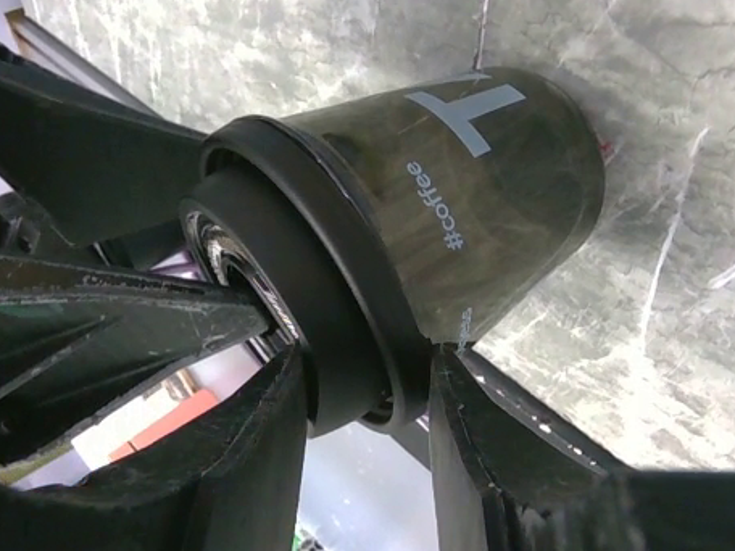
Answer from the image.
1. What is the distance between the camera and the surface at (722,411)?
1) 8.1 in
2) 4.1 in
1
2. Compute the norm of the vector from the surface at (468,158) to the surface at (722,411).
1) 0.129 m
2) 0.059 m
1
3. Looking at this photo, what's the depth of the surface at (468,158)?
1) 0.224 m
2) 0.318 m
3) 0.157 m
3
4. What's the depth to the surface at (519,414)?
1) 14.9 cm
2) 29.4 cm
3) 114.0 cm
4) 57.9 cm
2
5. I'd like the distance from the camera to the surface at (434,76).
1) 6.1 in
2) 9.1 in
2
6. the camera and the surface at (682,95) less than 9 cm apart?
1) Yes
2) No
2
